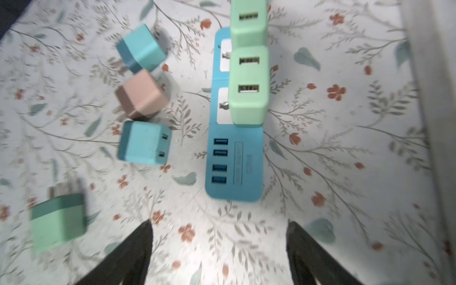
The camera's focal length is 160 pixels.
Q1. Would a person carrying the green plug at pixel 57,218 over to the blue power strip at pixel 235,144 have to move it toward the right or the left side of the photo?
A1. right

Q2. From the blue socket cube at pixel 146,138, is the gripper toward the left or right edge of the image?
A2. right

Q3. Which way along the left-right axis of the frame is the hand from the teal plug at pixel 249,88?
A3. left

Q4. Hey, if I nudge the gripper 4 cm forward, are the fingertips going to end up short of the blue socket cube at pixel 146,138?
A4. yes

